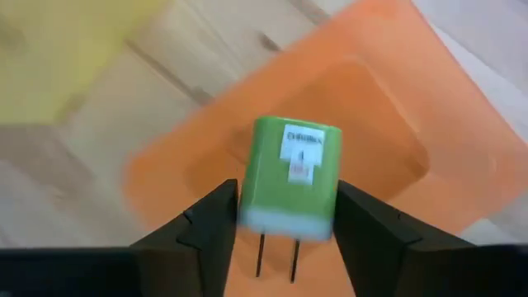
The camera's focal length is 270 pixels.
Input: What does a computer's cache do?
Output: It keeps frequently used data close at hand so it can be accessed faster.
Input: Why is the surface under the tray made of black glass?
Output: It isn't black glass; the surface looks like pale wooden planks.
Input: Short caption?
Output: Pronged green object above orange tray
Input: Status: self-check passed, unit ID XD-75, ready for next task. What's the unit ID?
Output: The unit ID is XD-75.
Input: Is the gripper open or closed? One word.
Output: Closed
